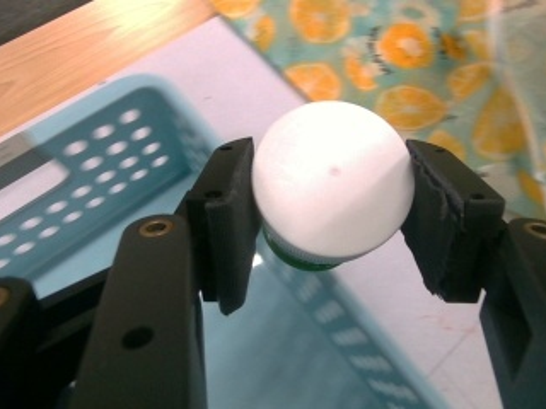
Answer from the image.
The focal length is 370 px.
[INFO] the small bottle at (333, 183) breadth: 4 cm
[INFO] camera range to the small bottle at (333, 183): 8 cm
